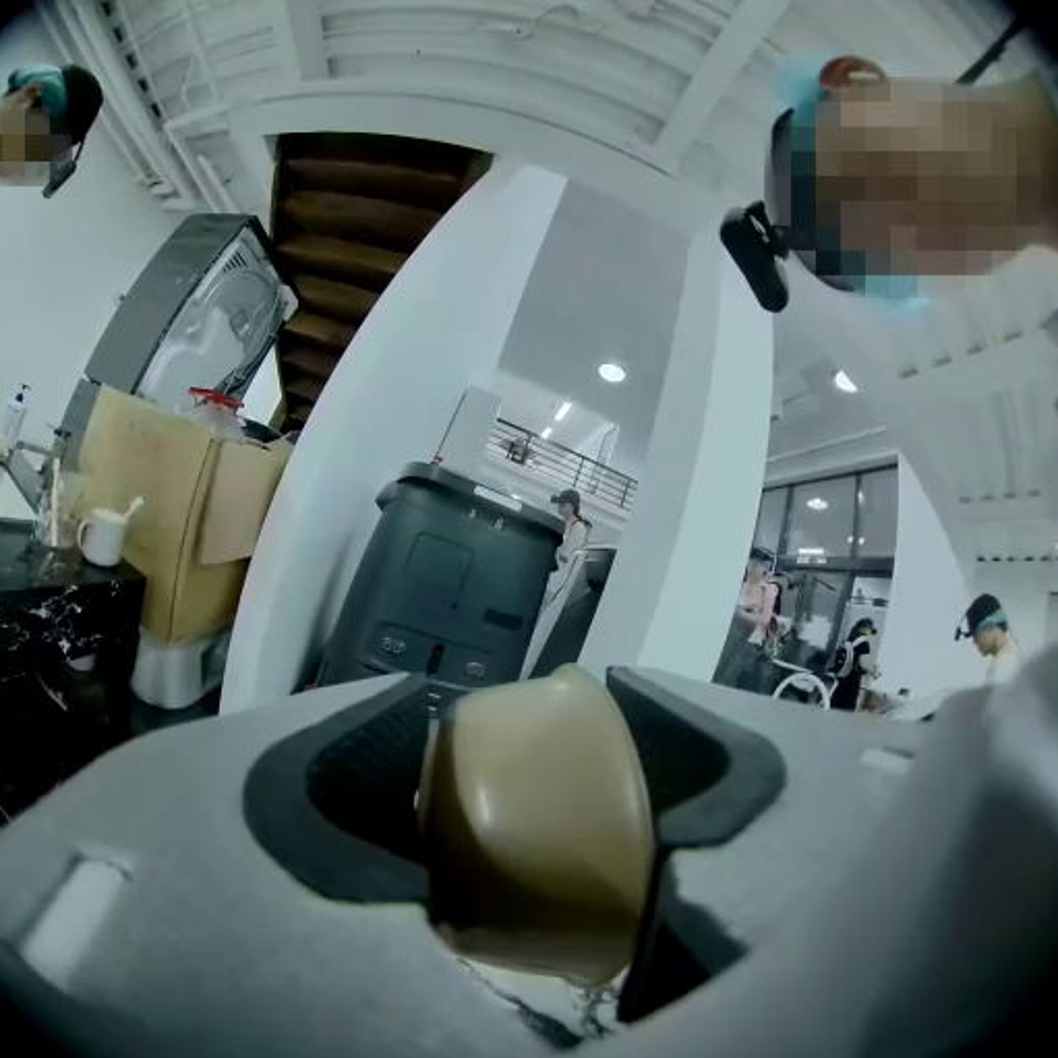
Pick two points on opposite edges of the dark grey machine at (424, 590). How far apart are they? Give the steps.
Real size ~ 52.8 cm
Opposite edges: (358, 567), (532, 628)
Size in the image = sqrt((532 - 358)**2 + (628 - 567)**2) = 184 px
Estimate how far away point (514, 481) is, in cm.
542.3
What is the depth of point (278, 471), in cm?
66.3
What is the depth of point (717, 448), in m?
0.605
